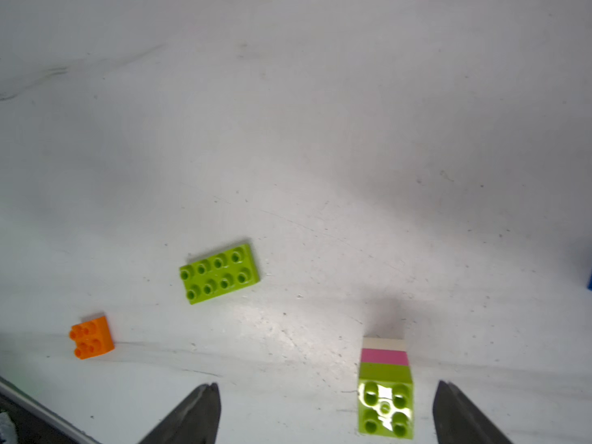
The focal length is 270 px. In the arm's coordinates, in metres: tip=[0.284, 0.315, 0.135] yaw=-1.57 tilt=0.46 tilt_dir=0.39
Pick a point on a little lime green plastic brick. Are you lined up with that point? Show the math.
Little lime green plastic brick: at (225, 273)
Going straight down, the gripper lands at: (358, 307)
Error right in the image ≈ -0.108 m
Error up in the image ≈ 0.023 m
Image right, in the arm's axes = (cos(yaw), sin(yaw)) = (cos(-1.57), sin(-1.57)) = (0.001, -1.000)
Image up, in the arm's axes = (-sin(yaw), cos(yaw)) = (1.000, 0.001)
Move = error right * image right + error up * image up = -0.108 * (0.001, -1.000) + 0.023 * (1.000, 0.001) = (0.023, 0.108) m
Target = tip + move = (0.284, 0.315) + (0.023, 0.108) = (0.307, 0.423) m
Distance to move = sqrt(0.023^2 + 0.108^2) = 0.110 m
Lined up (within 0.02 m)? 0.110 >= 0.02, so no
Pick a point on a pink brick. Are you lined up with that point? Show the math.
Pink brick: at (376, 356)
Going straight down, the gripper lands at: (358, 307)
Error right in the image ≈ 0.014 m
Error up in the image ≈ -0.023 m
Image right, in the arm's axes = (cos(yaw), sin(yaw)) = (cos(-1.57), sin(-1.57)) = (0.001, -1.000)
Image up, in the arm's axes = (-sin(yaw), cos(yaw)) = (1.000, 0.001)
Move = error right * image right + error up * image up = 0.014 * (0.001, -1.000) + (-0.023) * (1.000, 0.001) = (-0.023, -0.014) m
Target = tip + move = (0.284, 0.315) + (-0.023, -0.014) = (0.261, 0.301) m
Distance to move = sqrt((-0.023)^2 + (-0.014)^2) = 0.027 m
Lined up (within 0.02 m)? 0.027 >= 0.02, so no
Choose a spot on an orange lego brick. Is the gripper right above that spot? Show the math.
Orange lego brick: at (89, 334)
Going straight down, the gripper lands at: (358, 307)
Error right in the image ≈ -0.243 m
Error up in the image ≈ -0.033 m
Image right, in the arm's axes = (cos(yaw), sin(yaw)) = (cos(-1.57), sin(-1.57)) = (0.001, -1.000)
Image up, in the arm's axes = (-sin(yaw), cos(yaw)) = (1.000, 0.001)
Move = error right * image right + error up * image up = -0.243 * (0.001, -1.000) + (-0.033) * (1.000, 0.001) = (-0.033, 0.243) m
Target = tip + move = (0.284, 0.315) + (-0.033, 0.243) = (0.251, 0.558) m
Distance to move = sqrt((-0.033)^2 + 0.243^2) = 0.245 m
Lined up (within 0.02 m)? 0.245 >= 0.02, so no
